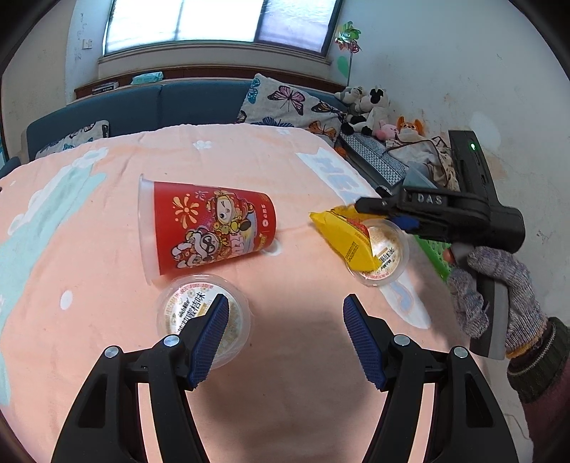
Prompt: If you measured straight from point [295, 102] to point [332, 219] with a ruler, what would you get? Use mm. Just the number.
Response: 1065

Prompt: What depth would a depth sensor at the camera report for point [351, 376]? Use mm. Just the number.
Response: 150

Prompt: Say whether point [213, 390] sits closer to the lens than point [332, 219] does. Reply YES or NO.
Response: YES

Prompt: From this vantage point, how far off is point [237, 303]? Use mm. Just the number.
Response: 139

